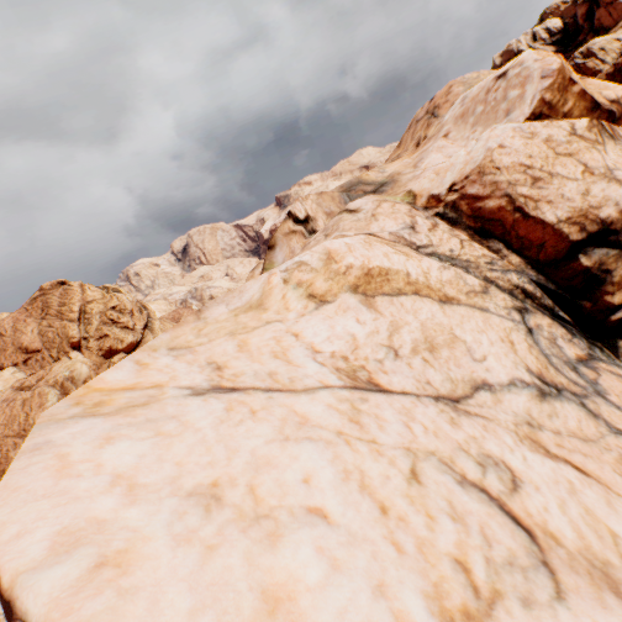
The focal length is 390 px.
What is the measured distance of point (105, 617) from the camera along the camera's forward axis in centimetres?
282

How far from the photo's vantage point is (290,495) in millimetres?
4049

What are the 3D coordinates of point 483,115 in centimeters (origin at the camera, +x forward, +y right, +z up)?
(1662, 758, 863)

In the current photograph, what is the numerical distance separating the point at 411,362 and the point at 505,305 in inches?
187

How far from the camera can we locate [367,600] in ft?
11.1

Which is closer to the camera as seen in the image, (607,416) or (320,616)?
(320,616)

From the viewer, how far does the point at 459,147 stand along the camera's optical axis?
1723 centimetres

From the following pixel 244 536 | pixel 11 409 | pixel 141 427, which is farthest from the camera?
pixel 11 409

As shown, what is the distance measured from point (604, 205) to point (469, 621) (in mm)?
11726

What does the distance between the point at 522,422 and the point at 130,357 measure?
6818mm

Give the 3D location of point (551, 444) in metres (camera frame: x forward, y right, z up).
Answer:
(6.82, 4.03, -2.21)

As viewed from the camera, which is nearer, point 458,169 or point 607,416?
point 607,416

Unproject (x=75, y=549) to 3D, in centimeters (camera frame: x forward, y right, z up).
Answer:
(328, -184, -185)

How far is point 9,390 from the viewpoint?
49.9 m

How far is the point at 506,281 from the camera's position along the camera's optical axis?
11.7m

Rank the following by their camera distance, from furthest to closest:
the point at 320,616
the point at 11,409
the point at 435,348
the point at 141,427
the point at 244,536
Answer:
the point at 11,409, the point at 435,348, the point at 141,427, the point at 244,536, the point at 320,616

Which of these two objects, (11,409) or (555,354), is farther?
(11,409)

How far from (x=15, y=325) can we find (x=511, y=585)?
69687mm

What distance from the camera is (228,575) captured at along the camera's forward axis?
10.4 ft

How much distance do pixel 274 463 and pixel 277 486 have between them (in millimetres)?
351

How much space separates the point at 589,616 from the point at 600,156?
1247cm

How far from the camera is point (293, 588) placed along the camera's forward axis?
3.25 m

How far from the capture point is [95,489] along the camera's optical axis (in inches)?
153
